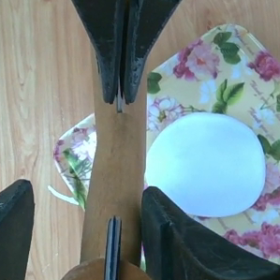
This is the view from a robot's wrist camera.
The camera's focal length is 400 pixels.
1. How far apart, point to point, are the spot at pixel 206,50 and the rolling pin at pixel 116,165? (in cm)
My estimate is 26.3 centimeters.
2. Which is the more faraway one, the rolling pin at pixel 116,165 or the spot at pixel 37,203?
The spot at pixel 37,203 is further.
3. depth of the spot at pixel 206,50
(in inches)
15.2 inches.
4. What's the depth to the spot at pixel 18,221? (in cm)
It's about 11.2 centimeters away.
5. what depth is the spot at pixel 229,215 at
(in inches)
About 13.9 inches.
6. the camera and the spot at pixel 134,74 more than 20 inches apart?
no
